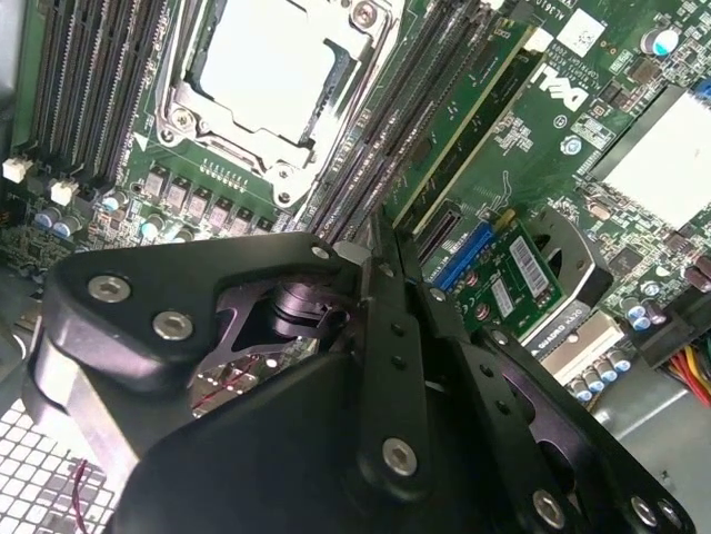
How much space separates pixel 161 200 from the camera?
0.21 meters

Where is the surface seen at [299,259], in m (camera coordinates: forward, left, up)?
(0.113, 0.014, 0.001)

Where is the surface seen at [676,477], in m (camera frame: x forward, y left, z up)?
(0.200, -0.148, -0.098)

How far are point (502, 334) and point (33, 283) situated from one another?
0.24 m

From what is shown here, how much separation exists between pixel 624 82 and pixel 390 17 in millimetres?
94

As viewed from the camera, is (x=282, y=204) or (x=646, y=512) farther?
(x=282, y=204)

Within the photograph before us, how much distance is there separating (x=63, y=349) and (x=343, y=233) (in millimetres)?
149

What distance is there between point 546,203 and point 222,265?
6.12 inches

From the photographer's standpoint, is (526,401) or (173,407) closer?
(173,407)

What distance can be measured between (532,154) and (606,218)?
0.05 m

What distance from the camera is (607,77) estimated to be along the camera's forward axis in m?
0.17

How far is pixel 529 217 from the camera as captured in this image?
0.626 ft

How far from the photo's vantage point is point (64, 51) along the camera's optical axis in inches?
6.87

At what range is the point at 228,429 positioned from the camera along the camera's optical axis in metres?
0.06

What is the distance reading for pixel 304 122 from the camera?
0.18 metres

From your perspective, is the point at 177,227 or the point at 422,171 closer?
the point at 422,171

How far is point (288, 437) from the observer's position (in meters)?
0.07

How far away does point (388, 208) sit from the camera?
18.4 centimetres

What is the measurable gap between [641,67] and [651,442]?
17.5cm

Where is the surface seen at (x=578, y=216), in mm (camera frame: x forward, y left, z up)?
(199, -102, 21)

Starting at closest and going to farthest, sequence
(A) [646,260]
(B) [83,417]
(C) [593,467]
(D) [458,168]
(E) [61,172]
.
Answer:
(B) [83,417] → (C) [593,467] → (D) [458,168] → (E) [61,172] → (A) [646,260]

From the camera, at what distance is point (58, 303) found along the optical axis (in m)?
0.07

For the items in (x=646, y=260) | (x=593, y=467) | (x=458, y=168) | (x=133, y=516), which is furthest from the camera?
(x=646, y=260)
